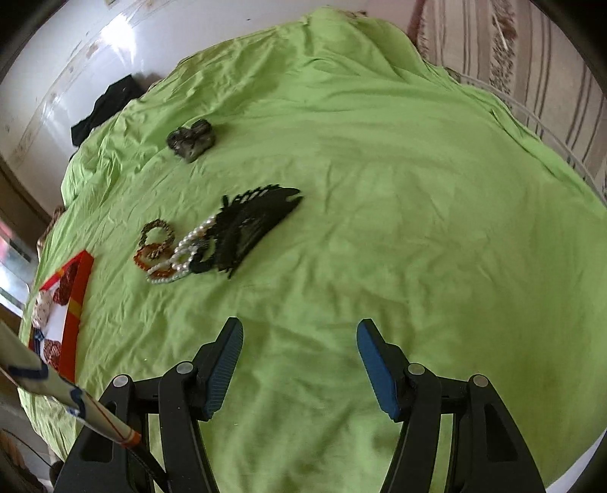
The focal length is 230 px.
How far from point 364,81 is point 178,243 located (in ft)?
1.250

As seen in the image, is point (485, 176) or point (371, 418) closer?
point (371, 418)

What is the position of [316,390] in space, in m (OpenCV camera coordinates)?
(0.011, 0.084, 0.135)

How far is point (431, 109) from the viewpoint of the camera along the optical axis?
24.9 centimetres

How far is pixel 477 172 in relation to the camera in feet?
0.600

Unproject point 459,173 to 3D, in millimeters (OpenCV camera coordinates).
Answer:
(168, -92, 189)

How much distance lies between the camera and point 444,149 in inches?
8.26

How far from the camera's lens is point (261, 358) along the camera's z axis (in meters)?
0.162

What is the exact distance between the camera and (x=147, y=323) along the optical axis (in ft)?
0.682

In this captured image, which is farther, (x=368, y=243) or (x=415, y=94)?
(x=415, y=94)

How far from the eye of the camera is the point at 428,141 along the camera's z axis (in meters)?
0.223

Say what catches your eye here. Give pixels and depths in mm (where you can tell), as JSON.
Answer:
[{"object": "striped rod", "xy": [57, 394]}, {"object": "dark scrunchie", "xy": [191, 142], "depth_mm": 355}]

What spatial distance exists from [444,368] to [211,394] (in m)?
0.135

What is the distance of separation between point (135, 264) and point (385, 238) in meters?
0.306

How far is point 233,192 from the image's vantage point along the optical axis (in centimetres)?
28.3

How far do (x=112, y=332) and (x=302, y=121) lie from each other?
41.7 cm

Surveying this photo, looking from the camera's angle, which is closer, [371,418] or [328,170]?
[371,418]

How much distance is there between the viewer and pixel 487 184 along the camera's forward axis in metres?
0.173
